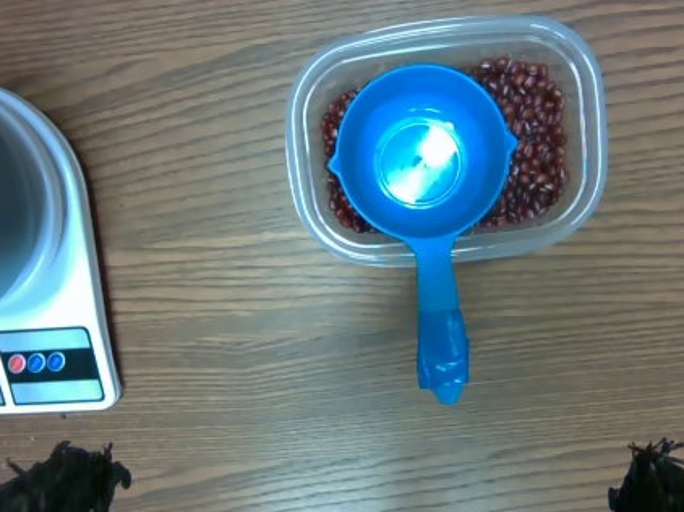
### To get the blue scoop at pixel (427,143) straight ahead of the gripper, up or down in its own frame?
Move the gripper up.

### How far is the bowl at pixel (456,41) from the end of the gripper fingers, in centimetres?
approx 23.4 centimetres

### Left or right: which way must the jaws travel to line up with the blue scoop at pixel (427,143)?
Right, as far as I can tell.

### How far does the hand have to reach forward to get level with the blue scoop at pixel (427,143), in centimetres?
Estimated 23.4 centimetres.

